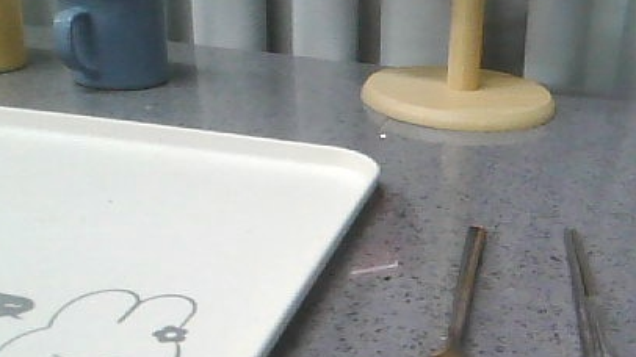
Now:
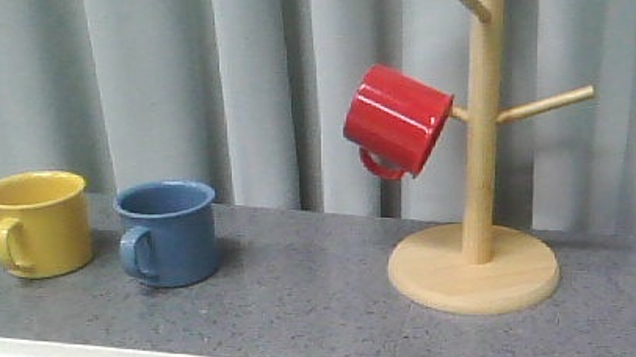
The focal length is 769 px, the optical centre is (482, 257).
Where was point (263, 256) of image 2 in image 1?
[222, 77]
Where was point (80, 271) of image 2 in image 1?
[9, 73]
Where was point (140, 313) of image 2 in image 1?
[73, 105]
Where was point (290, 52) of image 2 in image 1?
out of view
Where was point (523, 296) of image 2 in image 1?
[514, 117]
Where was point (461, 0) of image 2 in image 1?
out of view
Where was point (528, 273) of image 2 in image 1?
[521, 99]
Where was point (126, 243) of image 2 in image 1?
[60, 27]
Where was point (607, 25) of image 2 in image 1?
out of view
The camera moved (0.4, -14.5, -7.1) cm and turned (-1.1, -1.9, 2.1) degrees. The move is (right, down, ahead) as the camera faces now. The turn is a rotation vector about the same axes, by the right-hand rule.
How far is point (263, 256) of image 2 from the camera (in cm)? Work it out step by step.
Match in image 1: (222, 77)
Lens distortion: small
Without the rotation = (222, 77) rotated by (1.1, 1.9, -2.1) degrees = (242, 73)
Parallax in y = 73 - 256 = -183 px
Pixels from centre = 73 - 257 = -184 px
Depth = (focal length * move down - pixels from centre * move ahead) / parallax = (769 * (-14.5) - (-184) * (-7.1)) / (-183) = (-11150.5 - 1306.4) / (-183) = -12456.9 / (-183) = 68.1 cm
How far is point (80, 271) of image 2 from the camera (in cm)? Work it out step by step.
Match in image 1: (9, 73)
Lens distortion: small
Without the rotation = (9, 73) rotated by (1.1, 1.9, -2.1) degrees = (35, 78)
Parallax in y = 78 - 271 = -193 px
Pixels from centre = 78 - 257 = -179 px
Depth = (focal length * move down - pixels from centre * move ahead) / parallax = (769 * (-14.5) - (-179) * (-7.1)) / (-193) = (-11150.5 - 1270.9) / (-193) = -12421.4 / (-193) = 64.4 cm
